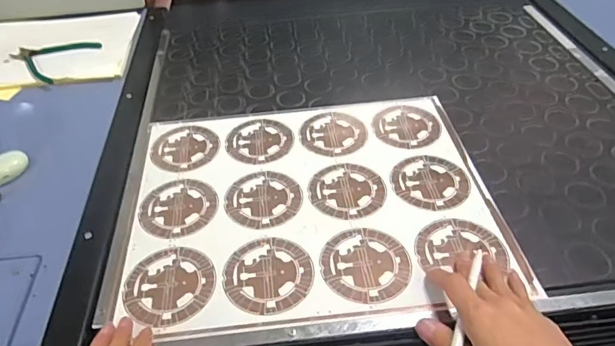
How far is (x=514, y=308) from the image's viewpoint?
1.348 ft

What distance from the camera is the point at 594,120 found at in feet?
2.185

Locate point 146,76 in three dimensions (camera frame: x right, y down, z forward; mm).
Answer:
(-262, -156, 781)

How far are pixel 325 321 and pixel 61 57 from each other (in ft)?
2.125

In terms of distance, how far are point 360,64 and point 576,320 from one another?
473mm

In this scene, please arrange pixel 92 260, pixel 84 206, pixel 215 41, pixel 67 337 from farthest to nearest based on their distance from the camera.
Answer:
1. pixel 215 41
2. pixel 84 206
3. pixel 92 260
4. pixel 67 337

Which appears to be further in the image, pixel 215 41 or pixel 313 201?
pixel 215 41

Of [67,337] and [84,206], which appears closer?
[67,337]

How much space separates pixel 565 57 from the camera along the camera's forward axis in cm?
78.4

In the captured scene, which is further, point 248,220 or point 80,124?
point 80,124

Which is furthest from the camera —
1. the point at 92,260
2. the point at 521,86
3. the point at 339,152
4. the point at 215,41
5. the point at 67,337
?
the point at 215,41

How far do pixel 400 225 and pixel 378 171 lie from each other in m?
0.088

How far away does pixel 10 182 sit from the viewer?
0.639 meters

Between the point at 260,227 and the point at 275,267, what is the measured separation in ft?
0.184

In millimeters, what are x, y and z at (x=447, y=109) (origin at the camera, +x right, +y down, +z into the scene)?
(197, -91, 695)

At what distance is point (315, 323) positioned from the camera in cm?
46.4

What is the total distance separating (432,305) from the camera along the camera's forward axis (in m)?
0.479

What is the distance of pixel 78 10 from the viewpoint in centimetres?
104.6

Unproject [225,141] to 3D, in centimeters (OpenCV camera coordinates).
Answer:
(-11.1, -4.3, 65.8)

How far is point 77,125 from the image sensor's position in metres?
0.692

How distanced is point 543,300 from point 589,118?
1.031 feet

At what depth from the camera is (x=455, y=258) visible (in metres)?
0.511

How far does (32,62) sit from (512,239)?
78.0cm
